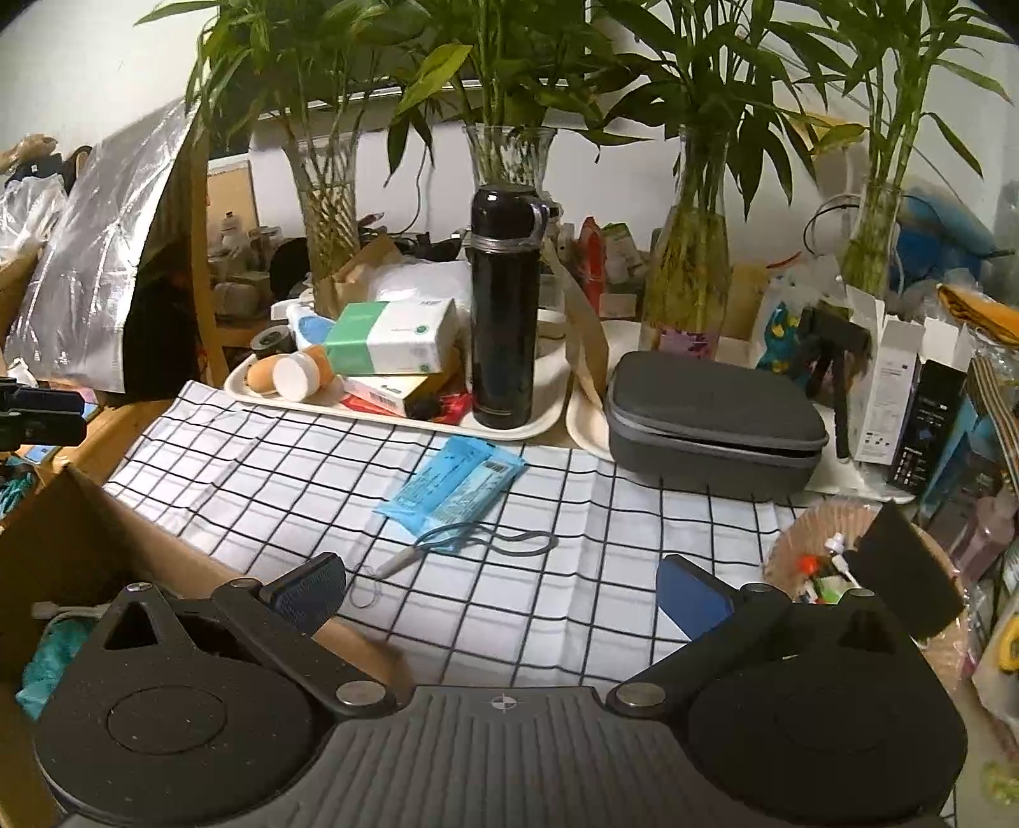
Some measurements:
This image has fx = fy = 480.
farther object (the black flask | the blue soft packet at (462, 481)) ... blue soft packet
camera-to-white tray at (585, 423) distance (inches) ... 19.6
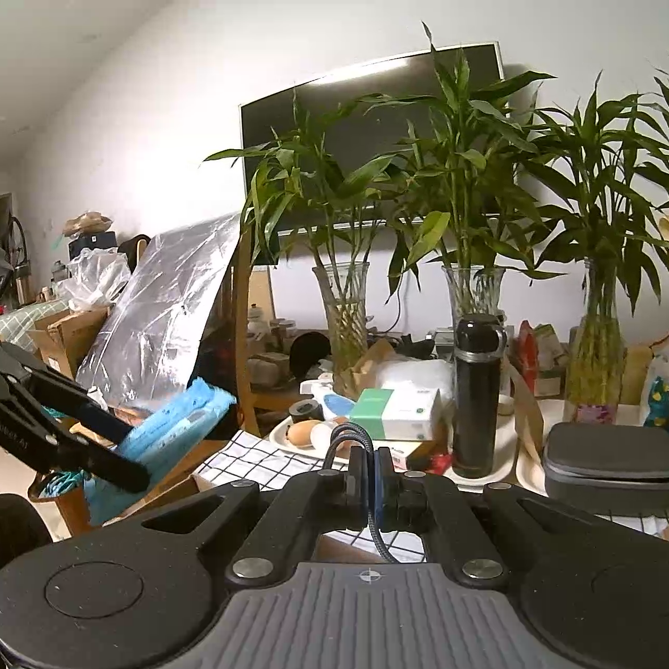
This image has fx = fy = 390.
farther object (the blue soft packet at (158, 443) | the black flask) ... black flask
